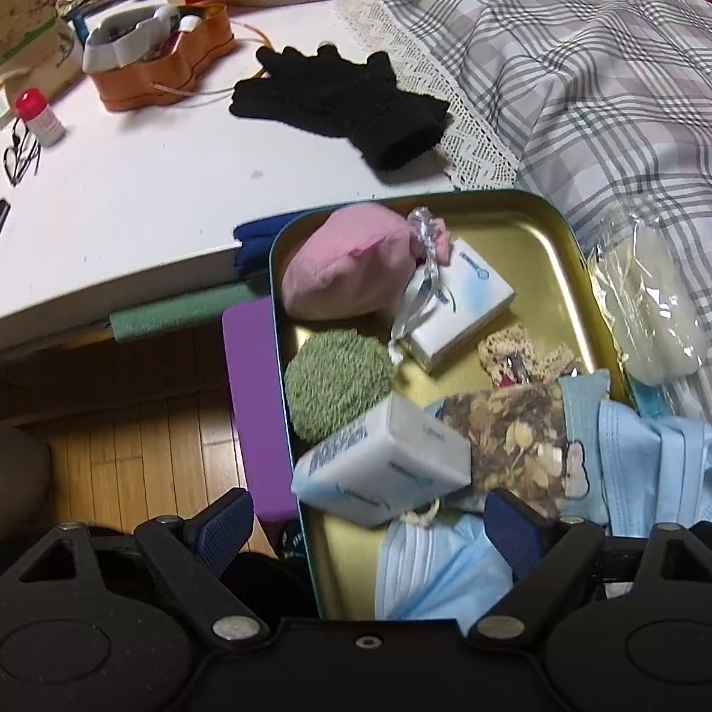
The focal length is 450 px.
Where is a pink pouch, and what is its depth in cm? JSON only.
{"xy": [343, 271], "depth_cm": 20.6}
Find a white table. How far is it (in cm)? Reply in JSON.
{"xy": [126, 199], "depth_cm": 33.8}
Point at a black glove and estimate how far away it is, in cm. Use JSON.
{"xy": [343, 114], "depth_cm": 32.5}
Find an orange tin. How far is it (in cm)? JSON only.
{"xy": [159, 65], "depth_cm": 33.0}
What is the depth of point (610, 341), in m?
0.248
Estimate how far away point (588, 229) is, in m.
0.261
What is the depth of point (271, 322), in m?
0.280
